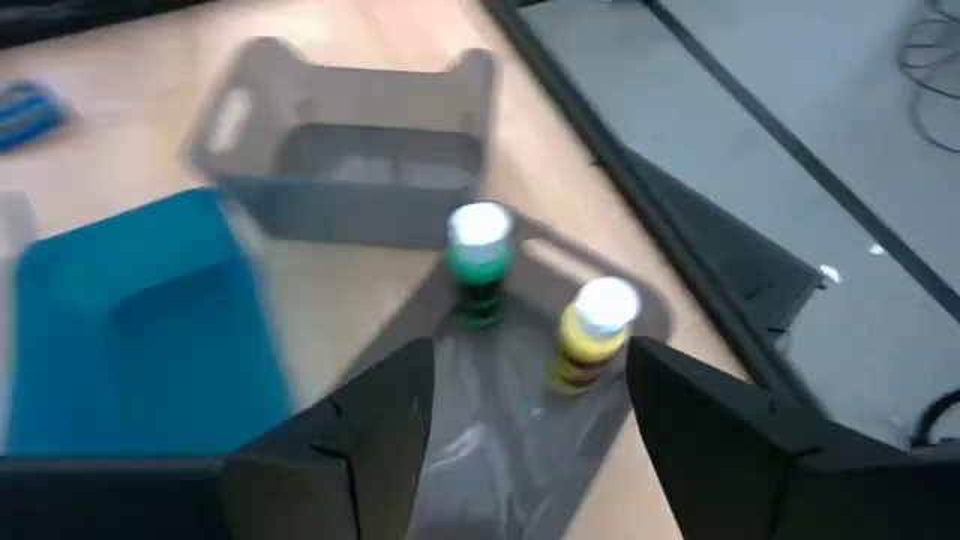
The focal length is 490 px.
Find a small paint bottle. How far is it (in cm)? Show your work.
Position in the image: (597, 317)
Edges: (562, 315), (614, 353)
Apparent span = sqrt((614 - 562)**2 + (353 - 315)**2) = 64 px
Real span ~ 3.2 cm
Distance = focal length * real span / apparent span = 490 * 3.2 / 64 = 24.5 cm
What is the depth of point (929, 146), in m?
1.555
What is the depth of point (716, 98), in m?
1.668
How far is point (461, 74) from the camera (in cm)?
37.5
